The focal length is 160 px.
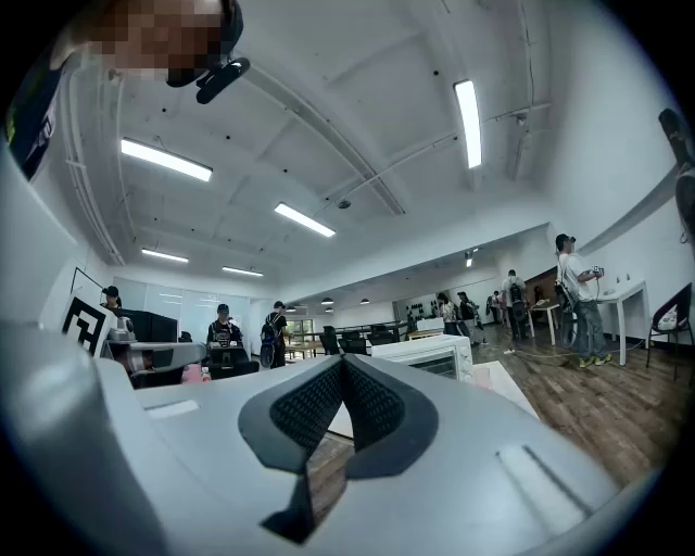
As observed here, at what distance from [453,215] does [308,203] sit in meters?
2.96

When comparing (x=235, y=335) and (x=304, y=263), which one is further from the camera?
(x=304, y=263)

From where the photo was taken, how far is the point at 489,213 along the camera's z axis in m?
2.41

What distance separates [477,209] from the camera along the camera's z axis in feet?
8.37

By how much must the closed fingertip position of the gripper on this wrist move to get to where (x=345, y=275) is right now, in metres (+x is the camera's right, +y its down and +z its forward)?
(-0.019, -0.055, 4.169)

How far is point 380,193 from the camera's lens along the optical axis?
9.630ft

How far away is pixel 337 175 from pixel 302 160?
65.3 cm

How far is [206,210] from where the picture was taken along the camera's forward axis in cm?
277.7

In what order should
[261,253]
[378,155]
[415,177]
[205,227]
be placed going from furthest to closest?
[261,253], [205,227], [415,177], [378,155]

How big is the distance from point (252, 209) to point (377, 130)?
281.2 cm

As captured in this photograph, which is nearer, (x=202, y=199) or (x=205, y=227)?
(x=202, y=199)

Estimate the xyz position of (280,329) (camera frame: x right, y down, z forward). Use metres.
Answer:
(-1.253, 1.030, 2.895)

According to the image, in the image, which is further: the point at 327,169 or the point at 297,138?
the point at 327,169

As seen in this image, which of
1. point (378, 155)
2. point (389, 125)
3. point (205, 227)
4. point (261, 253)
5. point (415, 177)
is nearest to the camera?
point (389, 125)

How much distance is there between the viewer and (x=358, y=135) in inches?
69.92

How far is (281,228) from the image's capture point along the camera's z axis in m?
3.89

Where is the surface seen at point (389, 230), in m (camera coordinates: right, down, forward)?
(0.991, -1.042, 3.678)

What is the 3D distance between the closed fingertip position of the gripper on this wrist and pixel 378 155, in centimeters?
279.8

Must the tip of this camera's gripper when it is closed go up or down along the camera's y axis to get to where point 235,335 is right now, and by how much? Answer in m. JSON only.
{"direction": "down", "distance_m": 1.439}

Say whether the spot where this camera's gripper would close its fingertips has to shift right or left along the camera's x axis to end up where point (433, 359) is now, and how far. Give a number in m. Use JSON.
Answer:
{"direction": "right", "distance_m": 0.362}

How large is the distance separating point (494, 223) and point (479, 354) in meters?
2.84

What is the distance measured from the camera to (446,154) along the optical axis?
6.805 ft

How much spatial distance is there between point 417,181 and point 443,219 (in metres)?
0.93

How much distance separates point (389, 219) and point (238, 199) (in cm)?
331.8

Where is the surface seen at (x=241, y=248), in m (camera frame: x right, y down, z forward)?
(-3.098, -0.803, 4.306)

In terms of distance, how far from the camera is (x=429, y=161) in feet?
7.36

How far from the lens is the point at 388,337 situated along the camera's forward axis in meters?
2.58
